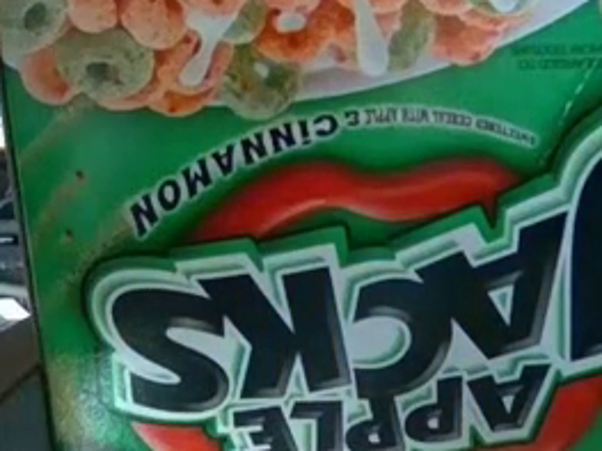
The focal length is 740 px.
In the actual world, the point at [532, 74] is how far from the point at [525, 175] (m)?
0.009 meters

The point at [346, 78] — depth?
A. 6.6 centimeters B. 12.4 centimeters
A. 6.6 centimeters

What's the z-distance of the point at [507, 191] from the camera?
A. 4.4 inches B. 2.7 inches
B. 2.7 inches

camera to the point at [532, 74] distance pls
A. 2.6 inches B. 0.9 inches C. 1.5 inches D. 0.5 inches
A. 2.6 inches

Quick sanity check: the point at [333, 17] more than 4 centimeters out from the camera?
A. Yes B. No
A. Yes

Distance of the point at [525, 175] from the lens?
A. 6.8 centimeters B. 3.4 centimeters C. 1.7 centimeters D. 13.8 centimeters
A. 6.8 centimeters

